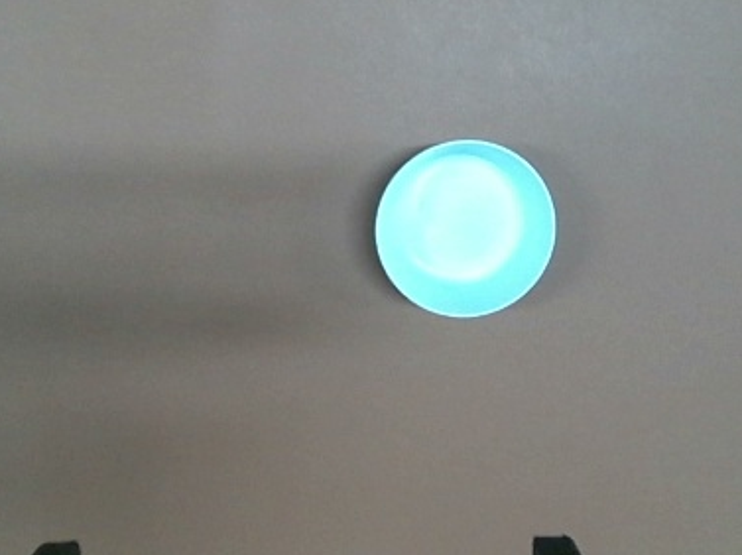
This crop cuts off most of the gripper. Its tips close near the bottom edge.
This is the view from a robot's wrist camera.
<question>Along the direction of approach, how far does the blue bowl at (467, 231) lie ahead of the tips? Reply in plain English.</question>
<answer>The axial distance from the jaws to the blue bowl at (467, 231) is 38.4 cm.</answer>
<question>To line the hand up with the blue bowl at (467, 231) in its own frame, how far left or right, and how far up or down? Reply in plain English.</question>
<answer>To center the blue bowl at (467, 231) on the tool axis, the gripper moves 9.1 cm right and 4.6 cm up.</answer>
